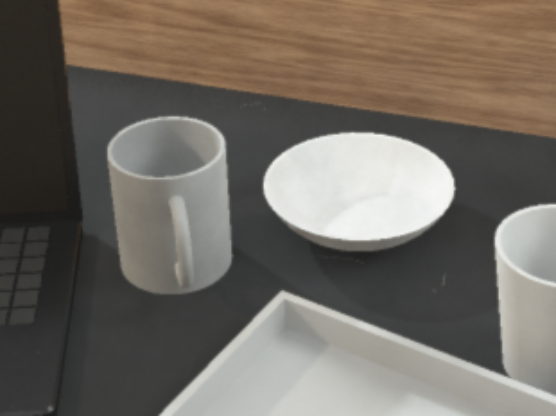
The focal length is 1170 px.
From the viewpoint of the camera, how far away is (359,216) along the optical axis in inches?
35.70

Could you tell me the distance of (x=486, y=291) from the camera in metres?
0.83

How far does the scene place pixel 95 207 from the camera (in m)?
0.93

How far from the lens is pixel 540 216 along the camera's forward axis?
0.75 metres

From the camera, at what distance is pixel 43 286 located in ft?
2.74

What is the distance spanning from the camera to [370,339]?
0.76 m

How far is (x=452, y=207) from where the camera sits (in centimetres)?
92.0

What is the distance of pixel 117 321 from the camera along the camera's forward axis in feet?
2.69
